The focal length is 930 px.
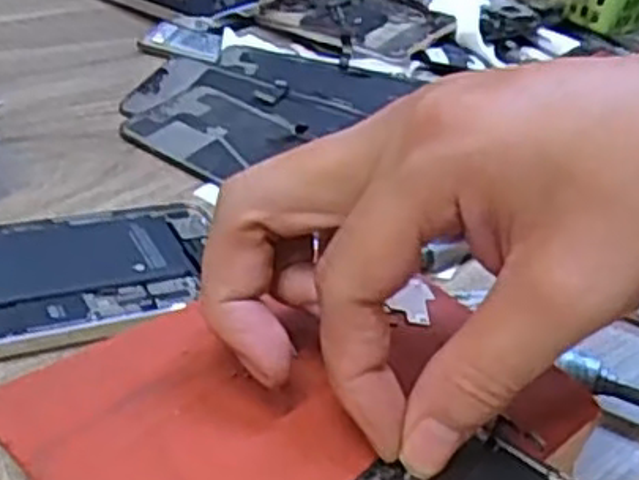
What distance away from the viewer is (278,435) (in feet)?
0.874

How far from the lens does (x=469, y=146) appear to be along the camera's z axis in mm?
224

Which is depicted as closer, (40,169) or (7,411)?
(7,411)

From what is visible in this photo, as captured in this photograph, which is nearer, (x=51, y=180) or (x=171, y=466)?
(x=171, y=466)

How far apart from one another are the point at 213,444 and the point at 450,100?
0.115 metres

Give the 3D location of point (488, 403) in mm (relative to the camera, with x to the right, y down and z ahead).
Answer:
(45, 44, 248)

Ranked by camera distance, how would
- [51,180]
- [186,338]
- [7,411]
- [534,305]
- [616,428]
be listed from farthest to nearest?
[51,180]
[616,428]
[186,338]
[7,411]
[534,305]

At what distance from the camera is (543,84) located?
0.234 m

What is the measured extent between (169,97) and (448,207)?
0.302m

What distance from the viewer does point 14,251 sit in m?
0.369

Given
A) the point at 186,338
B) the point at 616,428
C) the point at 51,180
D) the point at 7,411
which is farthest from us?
the point at 51,180

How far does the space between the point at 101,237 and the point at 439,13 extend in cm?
31.4

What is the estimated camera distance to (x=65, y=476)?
0.242m

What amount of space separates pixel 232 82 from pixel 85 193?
13.1cm

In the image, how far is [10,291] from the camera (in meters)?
0.348

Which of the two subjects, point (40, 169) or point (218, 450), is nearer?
point (218, 450)

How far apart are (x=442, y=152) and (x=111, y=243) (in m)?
0.196

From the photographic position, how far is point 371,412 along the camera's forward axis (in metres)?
0.254

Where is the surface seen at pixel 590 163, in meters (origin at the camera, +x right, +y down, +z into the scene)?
(0.066, -0.019, 0.224)

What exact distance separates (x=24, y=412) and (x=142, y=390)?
0.108ft

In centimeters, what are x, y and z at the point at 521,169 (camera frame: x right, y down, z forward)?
(4.9, -1.7, 22.5)

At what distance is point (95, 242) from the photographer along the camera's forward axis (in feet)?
1.261

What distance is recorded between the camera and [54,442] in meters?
0.251
